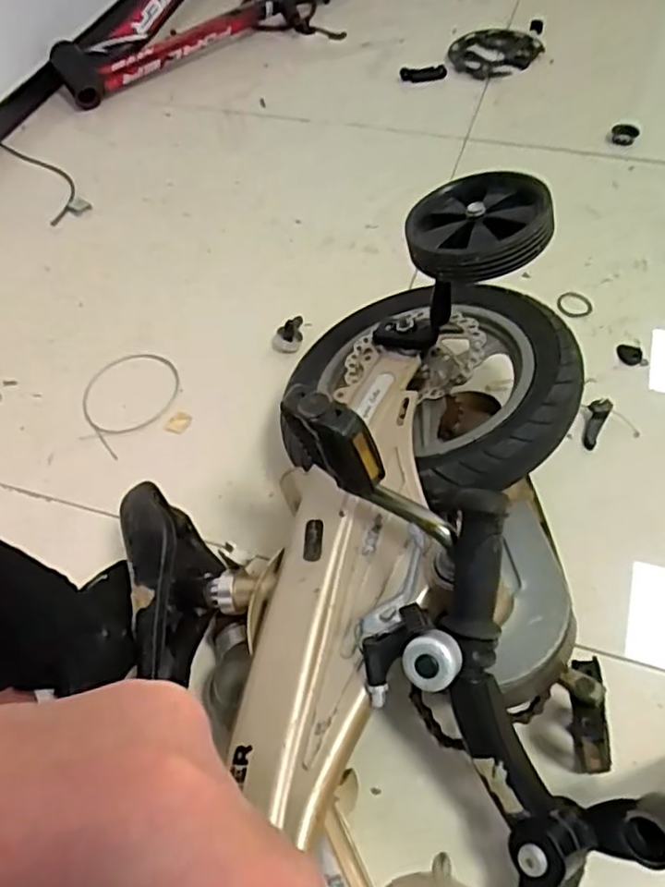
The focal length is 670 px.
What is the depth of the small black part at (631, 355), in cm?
80.3
